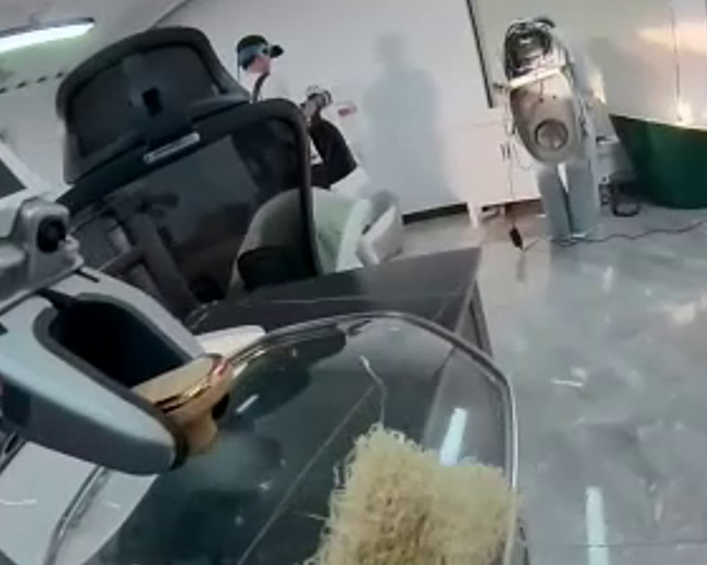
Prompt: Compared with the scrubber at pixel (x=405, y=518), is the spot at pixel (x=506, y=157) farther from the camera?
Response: Yes.

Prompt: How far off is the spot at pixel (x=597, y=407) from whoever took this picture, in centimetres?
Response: 96.5 centimetres.

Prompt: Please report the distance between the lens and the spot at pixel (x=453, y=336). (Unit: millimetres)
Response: 225 millimetres.

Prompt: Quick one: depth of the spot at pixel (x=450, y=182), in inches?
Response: 130.1 inches.

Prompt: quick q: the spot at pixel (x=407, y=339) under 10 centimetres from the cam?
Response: No.

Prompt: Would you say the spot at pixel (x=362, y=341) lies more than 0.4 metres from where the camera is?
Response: No.

